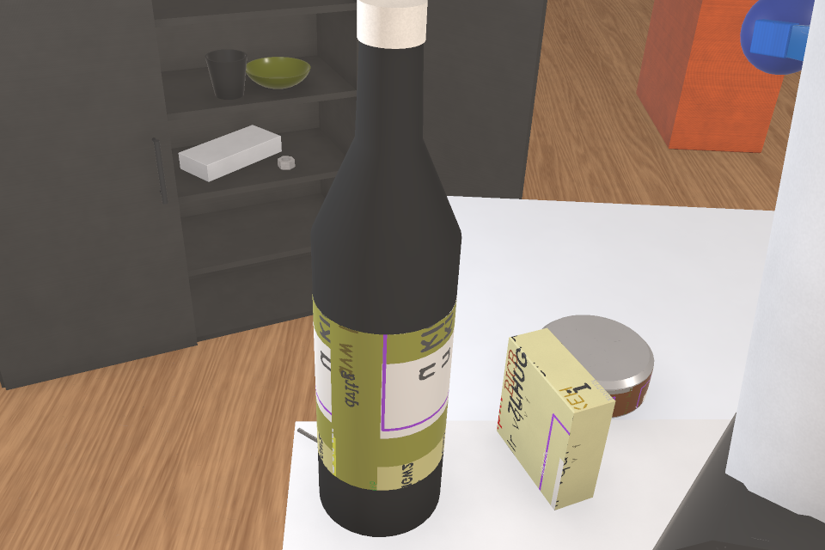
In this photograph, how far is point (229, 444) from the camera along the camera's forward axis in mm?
1539

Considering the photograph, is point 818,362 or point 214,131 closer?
point 818,362

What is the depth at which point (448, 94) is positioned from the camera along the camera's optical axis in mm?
1524

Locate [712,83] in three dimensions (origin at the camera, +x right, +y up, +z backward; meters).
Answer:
(0.988, 0.629, -2.658)

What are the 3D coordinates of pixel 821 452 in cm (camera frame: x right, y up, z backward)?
(10.9, -4.7, -21.6)

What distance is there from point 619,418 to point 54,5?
117.4 centimetres

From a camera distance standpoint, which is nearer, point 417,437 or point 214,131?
point 417,437

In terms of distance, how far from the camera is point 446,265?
0.39 metres

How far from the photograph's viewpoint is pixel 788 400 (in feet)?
0.72

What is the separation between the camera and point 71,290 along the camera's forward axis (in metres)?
1.59

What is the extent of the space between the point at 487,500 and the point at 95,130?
119.5 centimetres

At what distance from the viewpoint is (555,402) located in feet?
1.54

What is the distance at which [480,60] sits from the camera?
4.757 feet

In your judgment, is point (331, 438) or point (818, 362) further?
point (331, 438)

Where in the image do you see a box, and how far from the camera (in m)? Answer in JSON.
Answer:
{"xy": [553, 417], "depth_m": 0.476}

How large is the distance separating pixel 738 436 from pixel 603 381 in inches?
11.86

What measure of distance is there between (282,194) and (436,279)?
5.331 ft

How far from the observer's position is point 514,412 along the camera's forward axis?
524 millimetres
